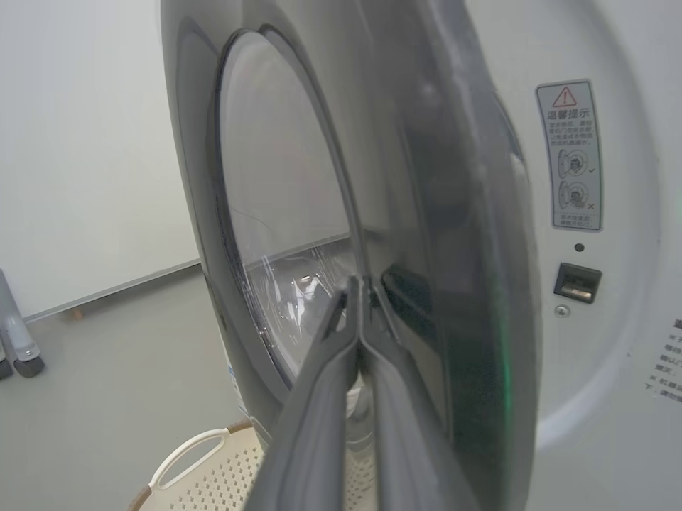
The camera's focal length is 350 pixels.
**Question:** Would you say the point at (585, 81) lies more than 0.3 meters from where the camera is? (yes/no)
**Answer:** no

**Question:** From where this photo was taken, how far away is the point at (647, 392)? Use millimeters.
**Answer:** 170 millimeters

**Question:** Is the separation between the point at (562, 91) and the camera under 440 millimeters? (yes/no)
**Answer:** yes

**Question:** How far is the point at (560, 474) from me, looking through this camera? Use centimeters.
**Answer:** 21.5 centimeters

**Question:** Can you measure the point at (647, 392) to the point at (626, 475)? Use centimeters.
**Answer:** 6.3 centimeters

